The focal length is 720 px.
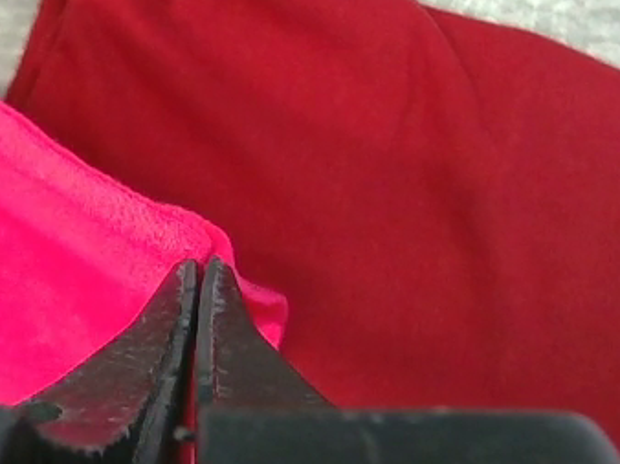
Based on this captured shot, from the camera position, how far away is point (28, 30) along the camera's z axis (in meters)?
0.27

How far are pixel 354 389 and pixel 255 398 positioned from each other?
19.3cm

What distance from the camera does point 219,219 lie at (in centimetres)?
26.1

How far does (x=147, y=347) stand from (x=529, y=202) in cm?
21.7

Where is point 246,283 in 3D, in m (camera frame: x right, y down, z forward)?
(-0.023, 0.018, 0.259)

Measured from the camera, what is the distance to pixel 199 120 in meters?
0.26

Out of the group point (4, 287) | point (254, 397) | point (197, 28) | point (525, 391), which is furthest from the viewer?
point (525, 391)

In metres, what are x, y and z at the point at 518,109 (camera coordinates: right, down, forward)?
(0.079, -0.048, 0.286)

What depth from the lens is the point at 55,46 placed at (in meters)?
0.25

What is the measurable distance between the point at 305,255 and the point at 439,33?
99mm

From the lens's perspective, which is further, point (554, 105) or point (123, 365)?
point (554, 105)

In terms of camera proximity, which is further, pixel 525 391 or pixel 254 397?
pixel 525 391

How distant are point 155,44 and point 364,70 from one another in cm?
7.8

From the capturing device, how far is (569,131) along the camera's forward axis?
29.0cm

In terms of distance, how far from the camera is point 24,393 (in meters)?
0.24

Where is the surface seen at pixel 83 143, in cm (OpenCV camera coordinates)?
(-8.2, -3.2, 25.1)

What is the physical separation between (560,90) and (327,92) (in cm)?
9.3

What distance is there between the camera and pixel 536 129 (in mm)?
287

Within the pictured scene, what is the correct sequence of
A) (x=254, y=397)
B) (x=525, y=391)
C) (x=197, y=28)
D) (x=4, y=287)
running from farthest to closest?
(x=525, y=391), (x=197, y=28), (x=4, y=287), (x=254, y=397)

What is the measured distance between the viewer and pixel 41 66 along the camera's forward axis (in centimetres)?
25.0

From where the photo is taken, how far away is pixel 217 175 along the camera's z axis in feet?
0.86

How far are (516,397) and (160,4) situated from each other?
196mm

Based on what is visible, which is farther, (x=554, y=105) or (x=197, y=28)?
(x=554, y=105)
